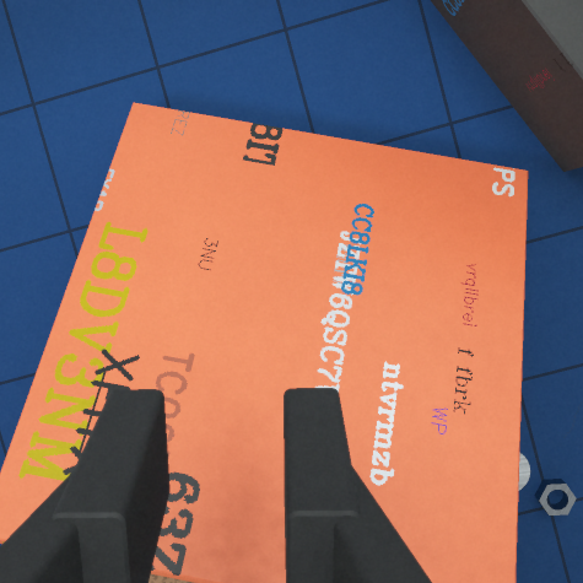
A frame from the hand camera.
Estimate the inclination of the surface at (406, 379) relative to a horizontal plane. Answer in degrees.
33
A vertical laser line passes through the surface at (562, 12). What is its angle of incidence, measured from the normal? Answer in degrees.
0
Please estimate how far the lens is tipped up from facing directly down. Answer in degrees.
5
